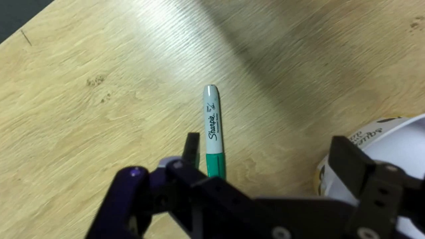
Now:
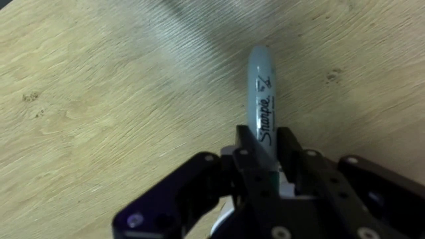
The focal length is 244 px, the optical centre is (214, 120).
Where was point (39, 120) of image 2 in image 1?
[105, 105]
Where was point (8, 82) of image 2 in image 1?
[71, 68]
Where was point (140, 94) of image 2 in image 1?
[216, 65]
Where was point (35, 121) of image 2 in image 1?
[101, 107]
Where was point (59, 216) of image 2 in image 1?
hidden
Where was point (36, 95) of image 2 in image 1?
[101, 79]
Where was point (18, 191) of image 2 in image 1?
[81, 187]
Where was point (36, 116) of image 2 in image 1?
[102, 101]
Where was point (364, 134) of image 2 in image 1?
out of view
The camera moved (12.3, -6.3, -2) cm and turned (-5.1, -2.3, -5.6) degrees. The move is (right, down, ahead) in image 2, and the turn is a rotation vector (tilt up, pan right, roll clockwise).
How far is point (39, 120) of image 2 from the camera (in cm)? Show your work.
In image 1: (105, 105)
Lens distortion: small
Without the rotation = (105, 105) rotated by (5.1, 2.3, 5.6) degrees = (118, 73)
Shift in x = 118 - 39 = 79 px
Pixels from centre = 118 - 214 = -96 px
Depth = (focal length * move right - pixels from centre * move ahead) / shift = (244 * 12.3 - (-96) * (-2)) / 79 = (3001.2 - 192) / 79 = 2809.2 / 79 = 35.6 cm
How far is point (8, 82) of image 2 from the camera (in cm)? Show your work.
In image 1: (71, 68)
Lens distortion: small
Without the rotation = (71, 68) rotated by (5.1, 2.3, 5.6) degrees = (87, 33)
Shift in x = 87 - 8 = 79 px
Pixels from centre = 87 - 214 = -127 px
Depth = (focal length * move right - pixels from centre * move ahead) / shift = (244 * 12.3 - (-127) * (-2)) / 79 = (3001.2 - 254) / 79 = 2747.2 / 79 = 34.8 cm
